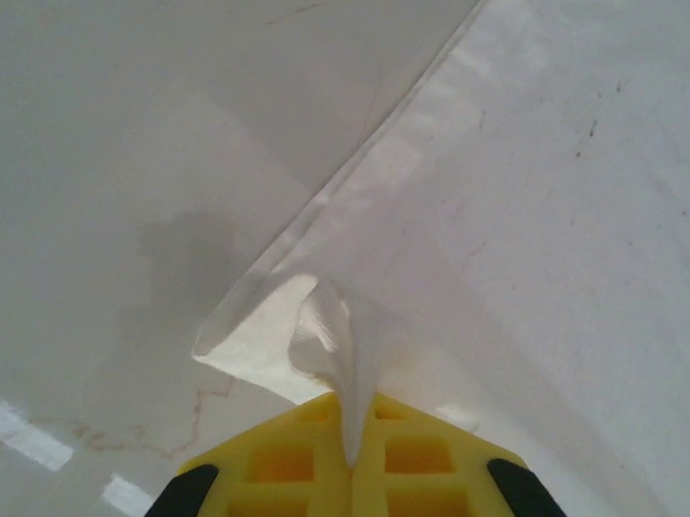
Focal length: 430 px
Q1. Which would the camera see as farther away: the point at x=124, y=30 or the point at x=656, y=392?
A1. the point at x=656, y=392

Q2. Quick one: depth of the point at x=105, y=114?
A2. 0.146 m

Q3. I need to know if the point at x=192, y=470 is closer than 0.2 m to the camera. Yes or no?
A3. yes

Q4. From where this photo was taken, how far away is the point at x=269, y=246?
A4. 0.166 m

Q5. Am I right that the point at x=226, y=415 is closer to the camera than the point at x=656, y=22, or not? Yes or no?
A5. yes

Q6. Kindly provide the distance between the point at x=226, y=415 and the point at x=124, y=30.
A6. 0.142 m

